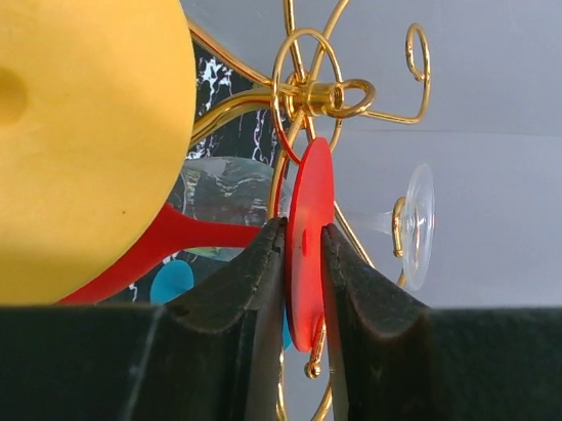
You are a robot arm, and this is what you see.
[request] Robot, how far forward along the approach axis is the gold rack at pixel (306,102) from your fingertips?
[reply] 5.3 cm.
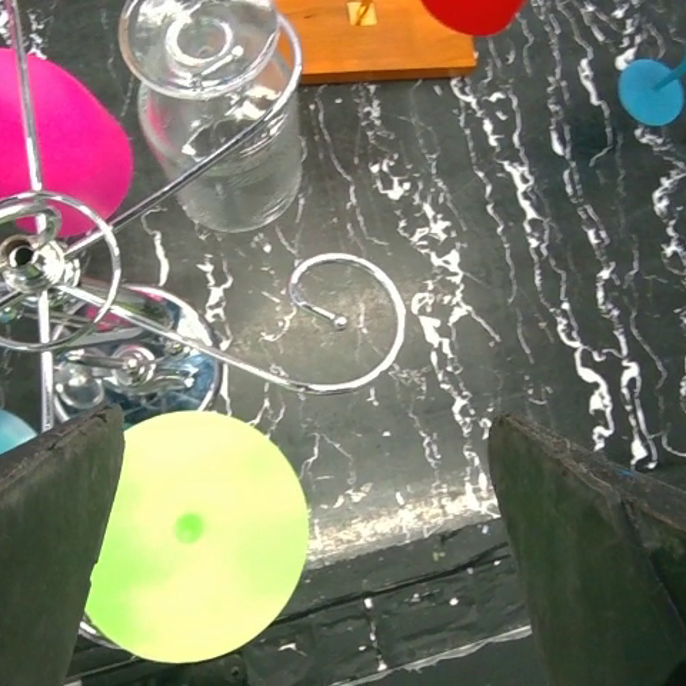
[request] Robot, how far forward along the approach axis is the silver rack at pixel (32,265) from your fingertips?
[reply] 6.5 cm.
